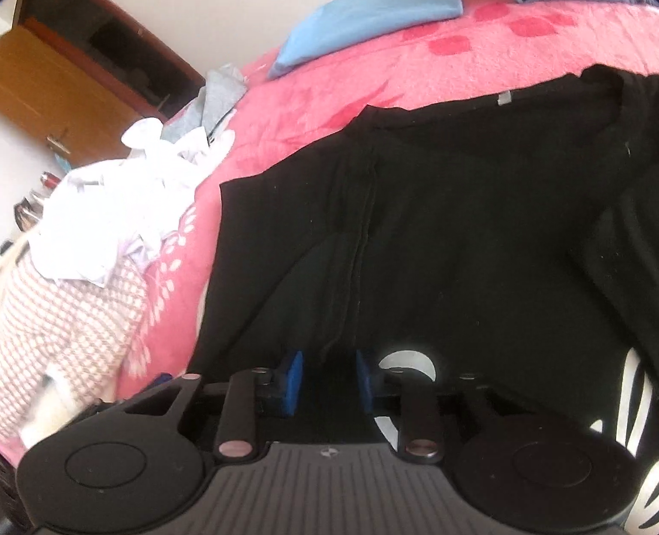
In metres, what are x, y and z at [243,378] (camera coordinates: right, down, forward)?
(-0.026, 0.034, 0.091)

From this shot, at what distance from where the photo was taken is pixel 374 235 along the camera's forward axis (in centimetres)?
18.3

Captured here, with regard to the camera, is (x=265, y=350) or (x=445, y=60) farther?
(x=445, y=60)

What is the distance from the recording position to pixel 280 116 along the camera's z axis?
0.34m

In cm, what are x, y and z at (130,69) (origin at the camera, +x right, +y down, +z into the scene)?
(-142.4, -144.0, 163.6)

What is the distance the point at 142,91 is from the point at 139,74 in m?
0.24

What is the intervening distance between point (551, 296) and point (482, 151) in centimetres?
9.6

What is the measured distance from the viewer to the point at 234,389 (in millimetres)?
84

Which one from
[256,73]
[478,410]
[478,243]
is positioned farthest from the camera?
[256,73]

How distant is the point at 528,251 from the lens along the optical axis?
0.13 meters

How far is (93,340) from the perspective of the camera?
11.84 inches

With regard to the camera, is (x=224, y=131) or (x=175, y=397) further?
(x=224, y=131)

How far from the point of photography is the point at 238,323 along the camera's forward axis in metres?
0.21

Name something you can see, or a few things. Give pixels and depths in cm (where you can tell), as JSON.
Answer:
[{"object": "wooden wardrobe", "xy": [54, 93]}, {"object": "shirt", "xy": [461, 209], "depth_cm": 15.8}]

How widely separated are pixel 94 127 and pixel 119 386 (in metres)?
2.15

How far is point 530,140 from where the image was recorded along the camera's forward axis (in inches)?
5.80

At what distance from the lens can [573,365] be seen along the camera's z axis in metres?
0.10

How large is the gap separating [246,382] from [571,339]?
12.4 centimetres
